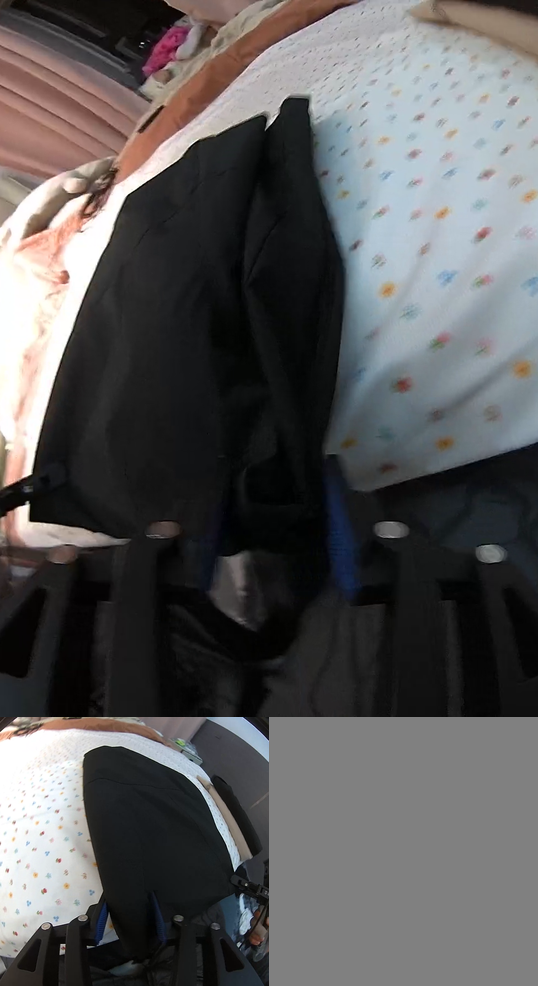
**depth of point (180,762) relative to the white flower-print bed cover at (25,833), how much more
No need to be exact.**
About 38 cm.

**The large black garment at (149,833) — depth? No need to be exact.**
17 cm or so.

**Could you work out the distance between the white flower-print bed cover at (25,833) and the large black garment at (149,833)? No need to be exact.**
Around 19 cm, point to point.

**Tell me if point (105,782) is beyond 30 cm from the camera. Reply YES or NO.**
NO.

